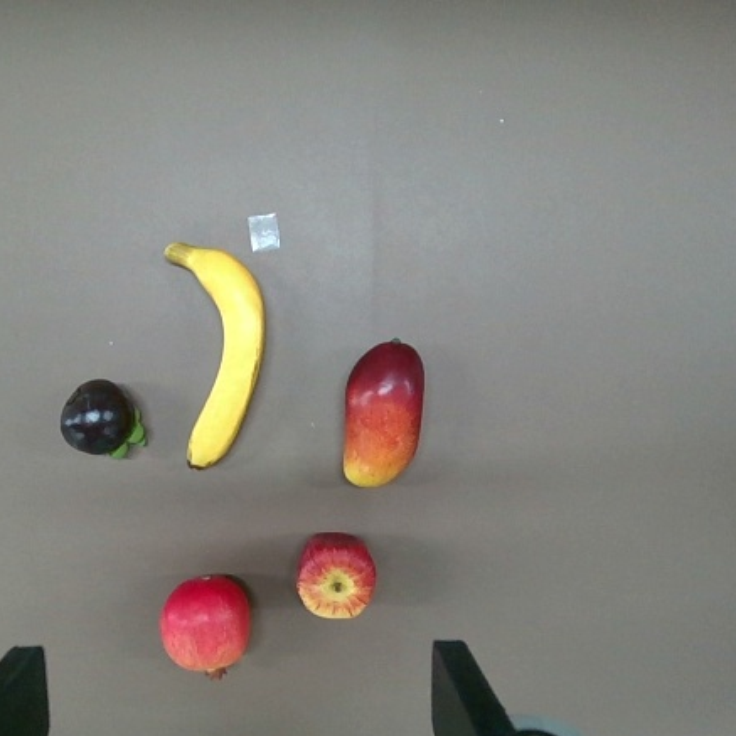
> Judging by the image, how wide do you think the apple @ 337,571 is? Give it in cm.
Close to 6.1 cm.
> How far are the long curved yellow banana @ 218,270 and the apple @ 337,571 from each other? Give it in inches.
~10.3 in
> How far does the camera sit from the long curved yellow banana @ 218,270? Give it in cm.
Depth: 53.2 cm.
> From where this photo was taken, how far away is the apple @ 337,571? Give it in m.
About 0.523 m.
